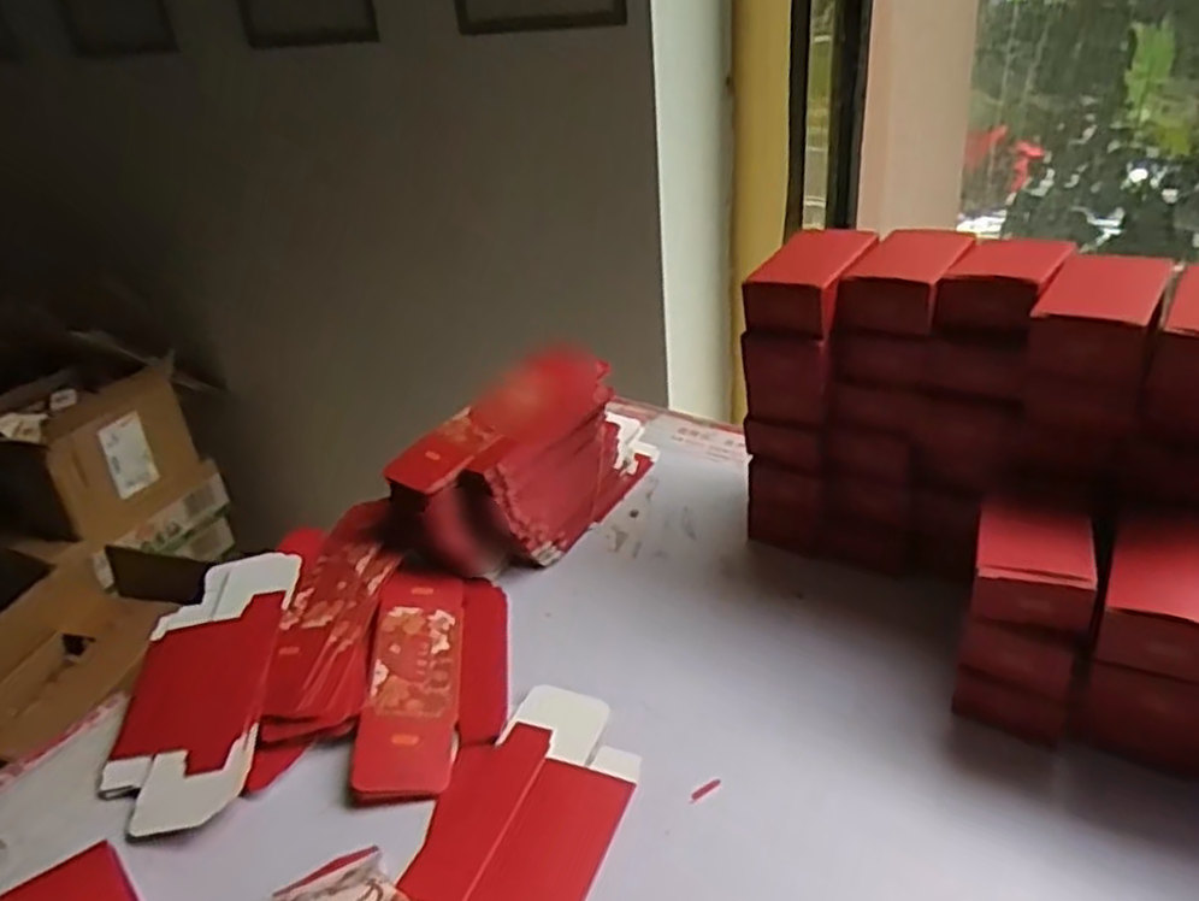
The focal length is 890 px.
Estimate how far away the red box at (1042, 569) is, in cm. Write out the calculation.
Endpoints: (975, 559), (1098, 578)
Physical size ~ 6.2 cm
Size in pixels = sqrt((1098 - 975)**2 + (578 - 559)**2) = 124 px
Depth = focal length * physical size / size in pixels = 890 * 6.2 / 124 = 44.5 cm
